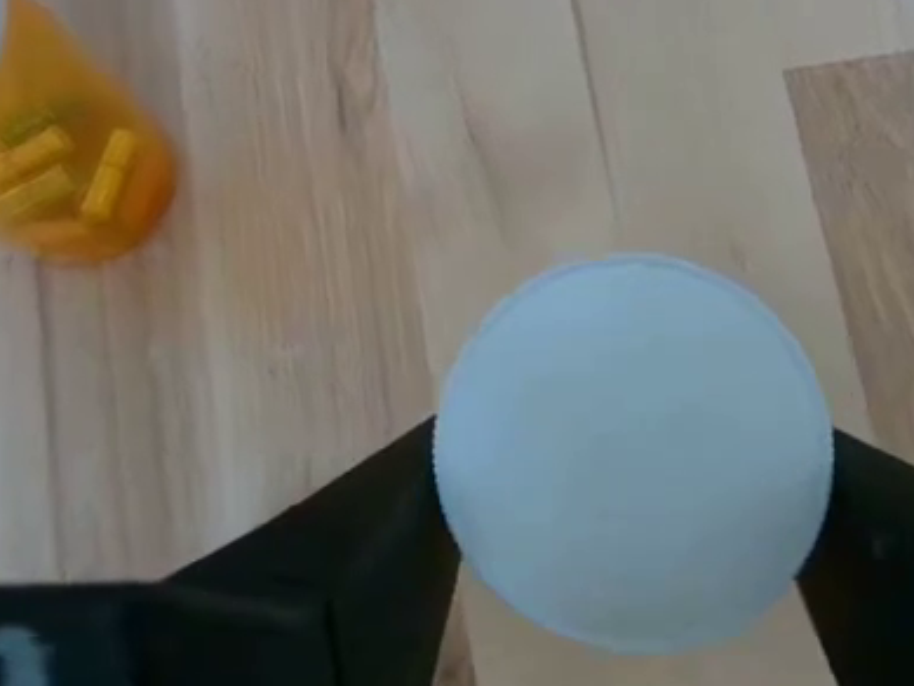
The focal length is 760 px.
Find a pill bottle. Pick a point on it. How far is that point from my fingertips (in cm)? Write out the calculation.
Where the fingertips would meet: at (628, 448), depth: about 11.0 cm
Pill bottle: at (633, 449), depth: about 8.2 cm
Ahead = object depth - fingertip depth = 8.2 - 11.0 = -2.8 cm
Right of the fingertips: about -0.2 cm
Down from the fingertips: about -0.5 cm
Straight-line distance = sqrt(ahead^2 + right^2 + down^2) = sqrt((-2.8)^2 + (-0.2)^2 + (-0.5)^2) = 2.9 cm
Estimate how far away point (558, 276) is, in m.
0.087
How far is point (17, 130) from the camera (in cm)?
11.3
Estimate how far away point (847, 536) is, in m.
0.082
